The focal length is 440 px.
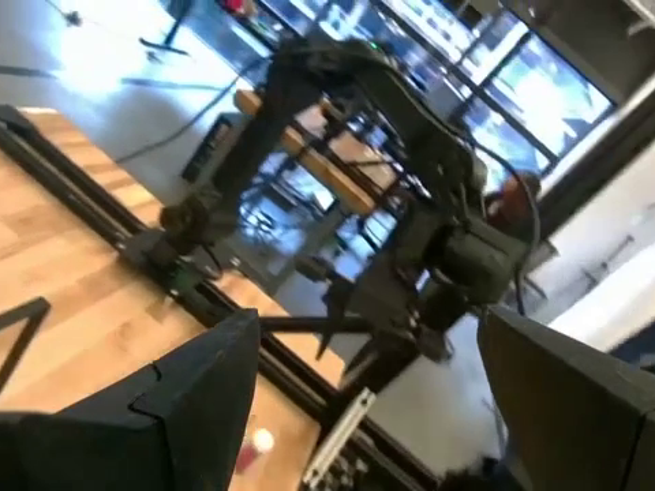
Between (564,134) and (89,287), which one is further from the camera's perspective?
(564,134)

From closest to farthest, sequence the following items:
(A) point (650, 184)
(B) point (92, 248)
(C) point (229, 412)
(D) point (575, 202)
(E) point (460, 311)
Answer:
(C) point (229, 412)
(E) point (460, 311)
(D) point (575, 202)
(B) point (92, 248)
(A) point (650, 184)

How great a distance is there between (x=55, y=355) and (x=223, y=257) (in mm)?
354

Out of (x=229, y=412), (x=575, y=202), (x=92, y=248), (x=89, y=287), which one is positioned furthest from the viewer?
(x=92, y=248)

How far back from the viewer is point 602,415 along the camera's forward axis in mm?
64

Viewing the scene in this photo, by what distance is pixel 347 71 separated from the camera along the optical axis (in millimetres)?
523

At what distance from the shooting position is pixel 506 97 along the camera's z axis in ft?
14.65

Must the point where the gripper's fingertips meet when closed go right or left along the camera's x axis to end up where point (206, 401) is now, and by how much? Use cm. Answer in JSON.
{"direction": "left", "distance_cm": 3.0}

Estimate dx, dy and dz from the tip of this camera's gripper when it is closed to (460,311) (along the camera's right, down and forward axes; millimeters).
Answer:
(126, 47, 341)

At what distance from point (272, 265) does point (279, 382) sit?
5.948 ft

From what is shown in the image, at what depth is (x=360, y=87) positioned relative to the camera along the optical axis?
0.52m

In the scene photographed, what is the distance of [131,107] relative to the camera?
2.94 m

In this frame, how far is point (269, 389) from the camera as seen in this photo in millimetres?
682

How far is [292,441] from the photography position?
2.080 ft

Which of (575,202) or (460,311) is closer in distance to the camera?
(460,311)

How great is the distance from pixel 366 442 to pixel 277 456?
17.5cm

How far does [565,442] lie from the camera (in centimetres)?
7.3

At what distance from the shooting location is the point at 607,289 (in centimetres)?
423.5

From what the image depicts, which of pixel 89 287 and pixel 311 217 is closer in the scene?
pixel 89 287

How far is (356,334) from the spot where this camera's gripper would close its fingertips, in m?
0.52

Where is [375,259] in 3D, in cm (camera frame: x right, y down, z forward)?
(5.1, 1.5, 46.9)

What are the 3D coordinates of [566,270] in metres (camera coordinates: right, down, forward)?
(2.456, 0.260, 4.506)

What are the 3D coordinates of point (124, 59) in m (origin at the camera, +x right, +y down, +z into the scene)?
(-1.570, -1.442, 3.417)

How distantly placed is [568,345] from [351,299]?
38.4 cm

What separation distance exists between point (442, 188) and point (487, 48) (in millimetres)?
4531

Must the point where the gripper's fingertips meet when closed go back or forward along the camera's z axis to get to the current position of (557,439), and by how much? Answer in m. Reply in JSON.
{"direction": "back", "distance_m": 0.034}

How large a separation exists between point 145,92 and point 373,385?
3.25 metres
